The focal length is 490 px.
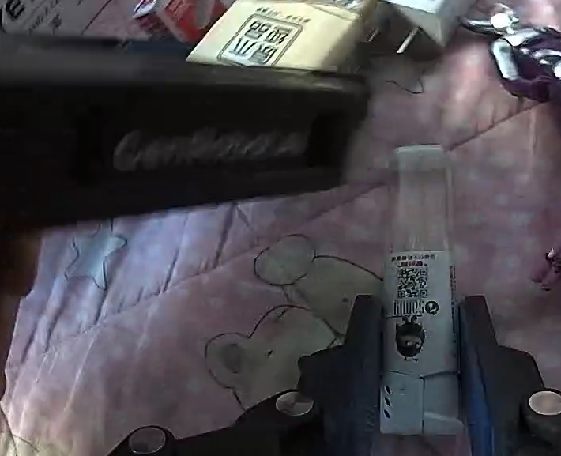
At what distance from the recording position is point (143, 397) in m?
0.139

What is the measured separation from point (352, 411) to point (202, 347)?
0.224ft

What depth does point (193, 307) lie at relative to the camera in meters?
0.147

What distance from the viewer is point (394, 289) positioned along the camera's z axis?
0.120 metres

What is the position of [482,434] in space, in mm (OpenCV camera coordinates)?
(33, 37, 74)

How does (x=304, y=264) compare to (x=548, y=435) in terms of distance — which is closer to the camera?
(x=548, y=435)

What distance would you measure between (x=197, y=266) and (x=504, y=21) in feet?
0.438

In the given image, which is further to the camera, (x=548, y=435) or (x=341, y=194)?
(x=341, y=194)

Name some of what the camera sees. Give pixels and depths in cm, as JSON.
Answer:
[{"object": "small white labelled tube", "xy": [421, 281], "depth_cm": 11.9}]

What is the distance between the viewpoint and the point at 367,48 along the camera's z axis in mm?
159

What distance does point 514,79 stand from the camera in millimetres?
131

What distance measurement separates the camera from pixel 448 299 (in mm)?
114

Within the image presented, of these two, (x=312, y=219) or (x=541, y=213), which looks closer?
(x=541, y=213)

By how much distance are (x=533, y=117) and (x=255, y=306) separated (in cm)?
10.4

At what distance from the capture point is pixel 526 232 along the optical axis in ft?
0.400

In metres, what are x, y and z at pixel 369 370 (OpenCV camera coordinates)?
(0.017, 0.030, 0.097)

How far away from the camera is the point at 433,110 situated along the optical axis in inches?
5.88
